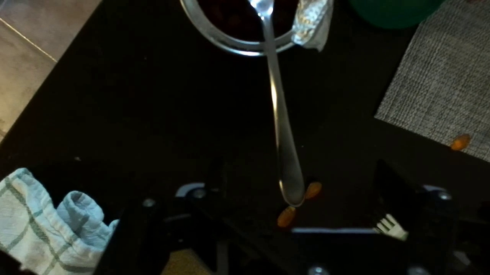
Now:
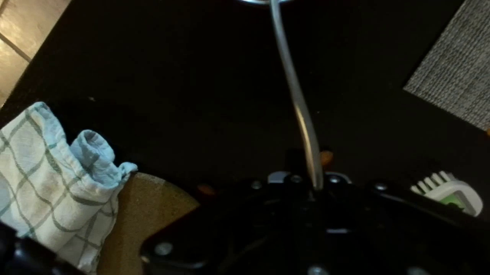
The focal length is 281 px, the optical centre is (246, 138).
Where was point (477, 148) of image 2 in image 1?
[446, 162]
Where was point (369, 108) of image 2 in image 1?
[347, 138]
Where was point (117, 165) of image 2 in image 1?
[107, 224]
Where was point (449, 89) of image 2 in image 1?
[413, 113]
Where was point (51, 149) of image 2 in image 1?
[36, 217]
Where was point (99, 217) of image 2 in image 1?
out of view
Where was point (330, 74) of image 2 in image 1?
[308, 111]
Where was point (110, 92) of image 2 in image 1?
[96, 150]
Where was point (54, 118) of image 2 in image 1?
[39, 184]
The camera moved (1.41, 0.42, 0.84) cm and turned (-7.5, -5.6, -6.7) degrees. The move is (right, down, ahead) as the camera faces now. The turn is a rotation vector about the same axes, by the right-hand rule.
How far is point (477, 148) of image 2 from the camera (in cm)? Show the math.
In image 1: (446, 162)
Lens distortion: small
With the camera's turn undone = (446, 162) rotated by (7.5, 5.6, 6.7) degrees = (486, 152)
Disparity in x = 486 - 477 = 9 px, too small to triangulate
Depth by eye ~ 23.4 cm
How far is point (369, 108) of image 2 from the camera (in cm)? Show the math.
In image 1: (347, 138)
Lens distortion: small
With the camera's turn undone = (347, 138) rotated by (7.5, 5.6, 6.7) degrees = (381, 114)
Disparity in x = 381 - 369 = 12 px
Pixels from centre = 381 - 246 = 135 px
Depth = (focal length * move right - pixels from centre * move ahead) / disparity = (281 * 1.41 - 135 * 0.84) / 12 = (396.21 - 113.4) / 12 = 282.81 / 12 = 23.6 cm
